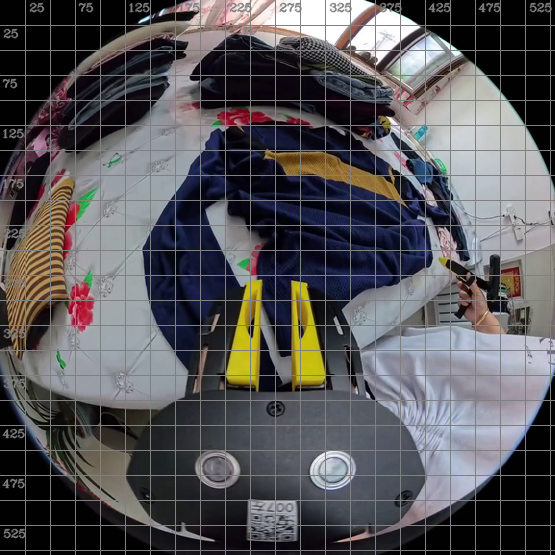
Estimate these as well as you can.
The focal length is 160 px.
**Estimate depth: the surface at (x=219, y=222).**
The distance between the camera and the surface at (x=219, y=222) comes out to 23.7 cm.

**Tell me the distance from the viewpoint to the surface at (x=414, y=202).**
Seen from the camera, the surface at (x=414, y=202) lies at a depth of 42.5 cm.

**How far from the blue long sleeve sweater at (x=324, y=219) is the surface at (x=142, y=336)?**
As the crow flies, the surface at (x=142, y=336) to the blue long sleeve sweater at (x=324, y=219) is 35.3 cm.

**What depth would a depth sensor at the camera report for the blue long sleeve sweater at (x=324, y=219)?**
The blue long sleeve sweater at (x=324, y=219) sits 28.3 cm from the camera.

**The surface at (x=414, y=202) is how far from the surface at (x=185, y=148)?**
As the crow flies, the surface at (x=185, y=148) to the surface at (x=414, y=202) is 71.7 cm.

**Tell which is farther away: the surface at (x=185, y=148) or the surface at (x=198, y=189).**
Between the surface at (x=185, y=148) and the surface at (x=198, y=189), the greater distance from the camera belongs to the surface at (x=185, y=148).

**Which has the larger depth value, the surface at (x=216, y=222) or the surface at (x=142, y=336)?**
Of the surface at (x=216, y=222) and the surface at (x=142, y=336), the one farther from the camera is the surface at (x=216, y=222).

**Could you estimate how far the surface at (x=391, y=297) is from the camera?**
The z-distance from the camera to the surface at (x=391, y=297) is 31.0 cm.

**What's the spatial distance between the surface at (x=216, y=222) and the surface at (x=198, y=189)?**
Going straight from the surface at (x=216, y=222) to the surface at (x=198, y=189) covers 6.0 cm.

